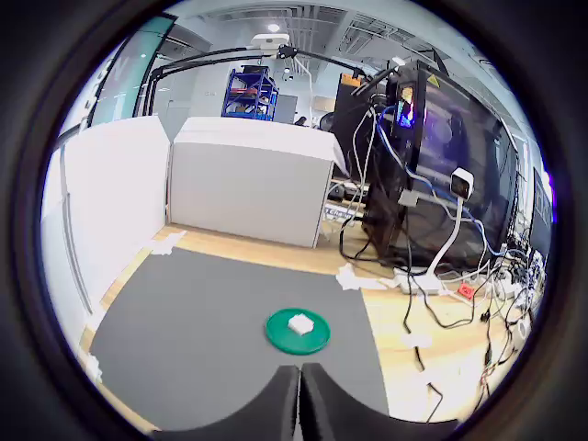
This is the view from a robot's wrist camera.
Range to the point at x=156, y=130? -> 40.2 cm
Depth to the point at x=476, y=293, please. -> 44.0 cm
Estimate the camera's range to the point at x=118, y=310. -> 25.4 cm
From this vantage point, how far off is the point at x=285, y=88? -> 495.6 cm
